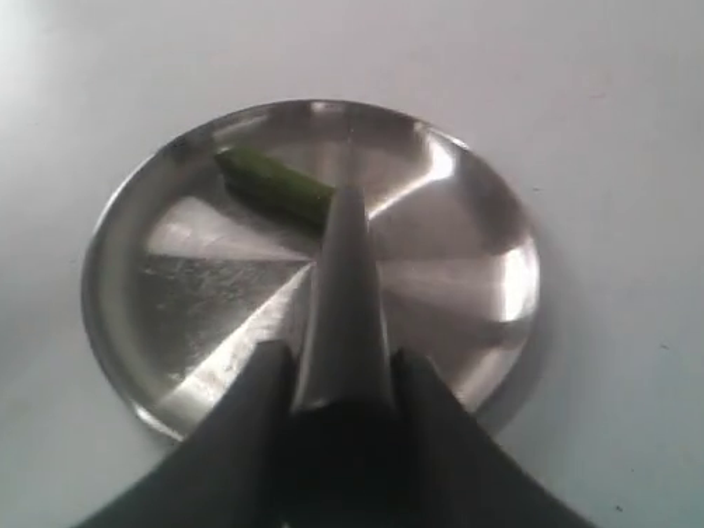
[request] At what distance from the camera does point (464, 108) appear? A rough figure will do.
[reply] 51cm.
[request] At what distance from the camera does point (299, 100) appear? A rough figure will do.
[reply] 50cm.
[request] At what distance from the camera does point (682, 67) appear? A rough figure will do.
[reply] 52cm.
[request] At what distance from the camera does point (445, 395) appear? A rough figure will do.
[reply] 9cm.
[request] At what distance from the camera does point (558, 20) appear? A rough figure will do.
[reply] 57cm.
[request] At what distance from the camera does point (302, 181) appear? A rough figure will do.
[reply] 44cm.
